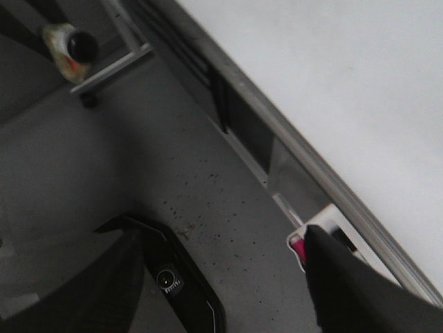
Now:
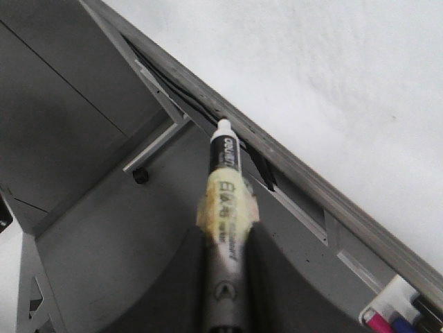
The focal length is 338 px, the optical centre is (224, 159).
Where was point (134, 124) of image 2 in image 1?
hidden
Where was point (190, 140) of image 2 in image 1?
[146, 72]
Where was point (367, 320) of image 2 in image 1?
[292, 243]
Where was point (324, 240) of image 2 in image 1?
[264, 183]
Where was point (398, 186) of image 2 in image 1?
[343, 128]
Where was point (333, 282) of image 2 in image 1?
[262, 223]
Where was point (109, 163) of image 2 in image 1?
[55, 81]
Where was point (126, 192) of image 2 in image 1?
[71, 115]
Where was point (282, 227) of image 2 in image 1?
[225, 170]
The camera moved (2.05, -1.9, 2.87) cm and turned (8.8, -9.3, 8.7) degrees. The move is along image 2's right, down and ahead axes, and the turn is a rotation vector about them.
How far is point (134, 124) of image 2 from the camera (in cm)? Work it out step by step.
In image 1: hidden, so can't triangulate
Estimated depth ≈ 126.6 cm
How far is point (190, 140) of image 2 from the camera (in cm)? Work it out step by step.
In image 1: (146, 72)
Lens distortion: small
With the camera's turn undone = (146, 72) rotated by (-8.8, 9.3, -8.7) degrees = (196, 135)
Parallax in x = 196 − 190 = 6 px, too small to triangulate
Estimated depth ≈ 135.6 cm
